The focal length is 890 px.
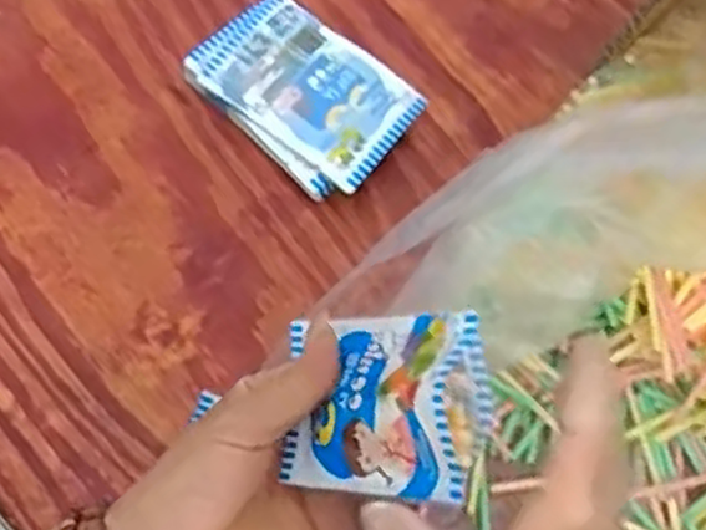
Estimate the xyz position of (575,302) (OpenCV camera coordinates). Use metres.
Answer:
(0.096, 0.016, 0.393)

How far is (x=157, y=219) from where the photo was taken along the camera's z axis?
0.461 meters

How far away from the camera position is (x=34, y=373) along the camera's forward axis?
1.419 ft

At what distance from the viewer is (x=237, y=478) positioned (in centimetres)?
33.9

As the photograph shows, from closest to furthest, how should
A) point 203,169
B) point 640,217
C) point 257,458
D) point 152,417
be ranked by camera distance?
point 257,458 < point 640,217 < point 152,417 < point 203,169

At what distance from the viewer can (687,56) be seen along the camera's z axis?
42.1 cm

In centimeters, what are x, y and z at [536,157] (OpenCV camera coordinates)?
(7.7, -4.6, 38.1)

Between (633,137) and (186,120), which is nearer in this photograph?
(633,137)

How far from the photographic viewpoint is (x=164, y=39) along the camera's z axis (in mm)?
492

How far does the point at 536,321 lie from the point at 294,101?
16.7cm

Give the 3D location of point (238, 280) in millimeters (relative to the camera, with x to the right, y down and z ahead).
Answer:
(-59, 8, 453)

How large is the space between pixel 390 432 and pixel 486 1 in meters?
0.308

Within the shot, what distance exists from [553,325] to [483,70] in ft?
0.589

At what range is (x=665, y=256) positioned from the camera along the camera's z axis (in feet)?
1.243

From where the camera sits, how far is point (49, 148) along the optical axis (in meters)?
0.468

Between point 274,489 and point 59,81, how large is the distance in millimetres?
264

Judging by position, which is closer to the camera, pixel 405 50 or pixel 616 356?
pixel 616 356

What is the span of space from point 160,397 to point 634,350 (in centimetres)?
22.8

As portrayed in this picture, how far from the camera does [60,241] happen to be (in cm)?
45.2

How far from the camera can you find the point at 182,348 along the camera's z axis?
0.441 metres

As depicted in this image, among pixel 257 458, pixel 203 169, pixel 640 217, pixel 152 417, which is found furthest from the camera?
pixel 203 169

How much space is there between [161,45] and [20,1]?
8.6 cm

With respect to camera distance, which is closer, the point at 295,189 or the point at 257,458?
the point at 257,458
